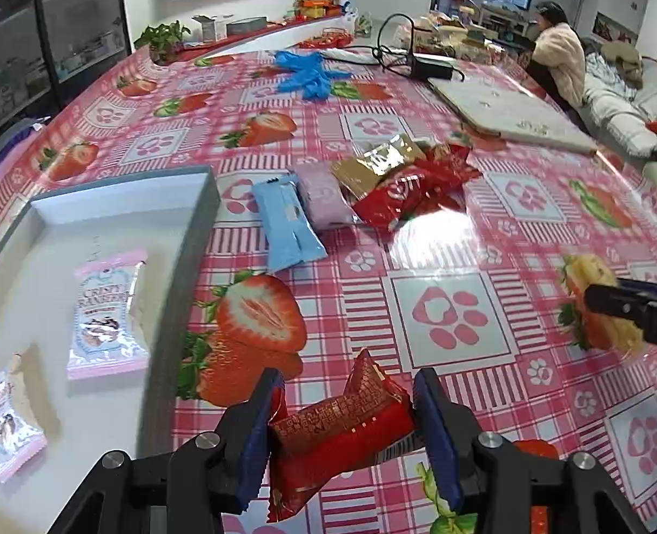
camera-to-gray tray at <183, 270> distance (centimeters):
17.6
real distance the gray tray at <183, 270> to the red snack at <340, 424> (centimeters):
12.8
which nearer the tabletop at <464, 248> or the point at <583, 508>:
point at <583, 508>
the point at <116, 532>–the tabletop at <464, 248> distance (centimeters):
24.3
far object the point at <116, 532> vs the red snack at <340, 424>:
red snack at <340, 424>
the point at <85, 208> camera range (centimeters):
23.6
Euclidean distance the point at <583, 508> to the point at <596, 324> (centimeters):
19.0
